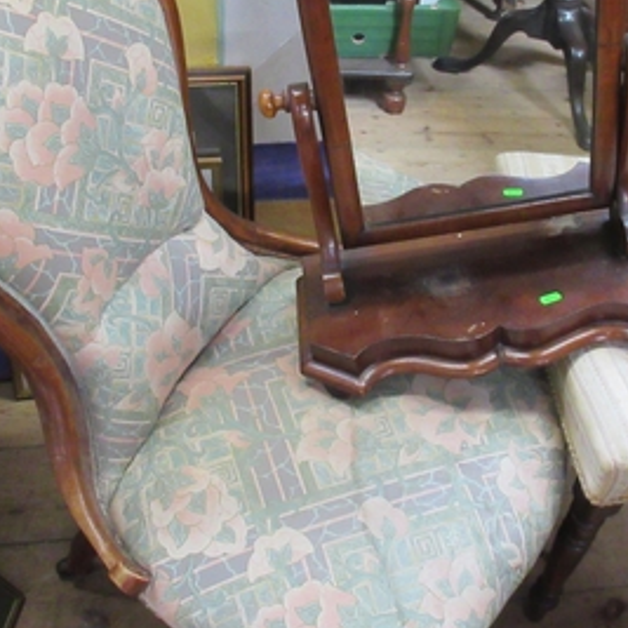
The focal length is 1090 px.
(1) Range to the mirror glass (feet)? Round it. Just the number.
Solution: 4
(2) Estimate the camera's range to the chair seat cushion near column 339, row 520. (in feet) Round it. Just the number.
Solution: 4
